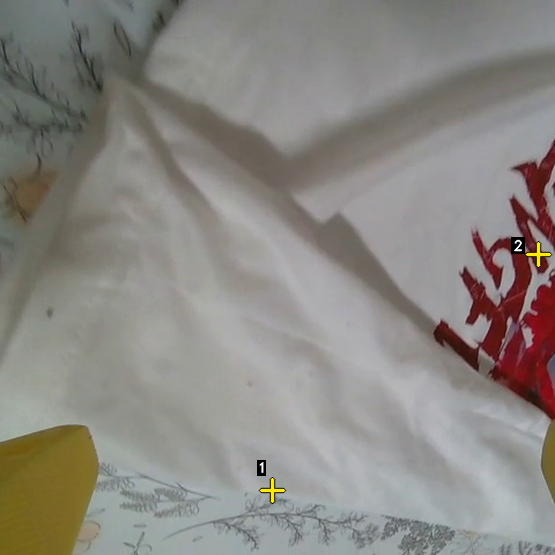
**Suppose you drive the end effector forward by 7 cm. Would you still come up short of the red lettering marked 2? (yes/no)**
yes

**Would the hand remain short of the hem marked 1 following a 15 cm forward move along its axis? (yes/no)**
no

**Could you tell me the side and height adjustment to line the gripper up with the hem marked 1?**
2.1 cm left, 11.5 cm down

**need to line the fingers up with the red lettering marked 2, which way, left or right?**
right

